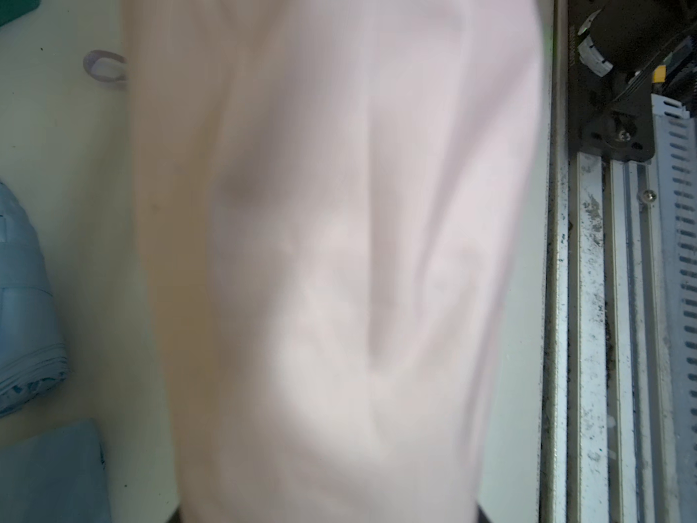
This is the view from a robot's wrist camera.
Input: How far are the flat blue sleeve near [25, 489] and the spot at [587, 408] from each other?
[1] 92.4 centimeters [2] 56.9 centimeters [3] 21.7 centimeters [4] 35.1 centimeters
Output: [4] 35.1 centimeters
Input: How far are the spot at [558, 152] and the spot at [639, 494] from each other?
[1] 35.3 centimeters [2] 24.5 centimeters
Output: [2] 24.5 centimeters
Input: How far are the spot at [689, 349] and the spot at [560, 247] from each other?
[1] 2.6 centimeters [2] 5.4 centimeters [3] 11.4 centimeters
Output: [3] 11.4 centimeters
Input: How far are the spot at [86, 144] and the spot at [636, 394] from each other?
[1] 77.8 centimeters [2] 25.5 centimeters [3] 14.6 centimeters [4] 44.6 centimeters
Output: [4] 44.6 centimeters
